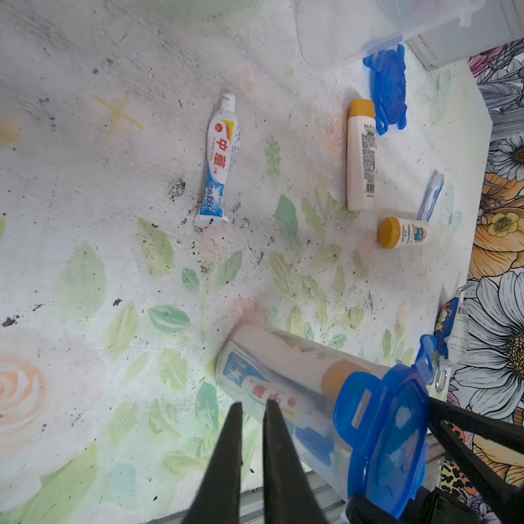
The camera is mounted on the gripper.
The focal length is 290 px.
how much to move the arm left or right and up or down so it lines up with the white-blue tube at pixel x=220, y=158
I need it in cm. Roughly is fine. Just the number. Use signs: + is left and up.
[3, 5]
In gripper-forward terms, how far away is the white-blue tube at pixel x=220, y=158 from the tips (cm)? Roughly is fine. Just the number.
18
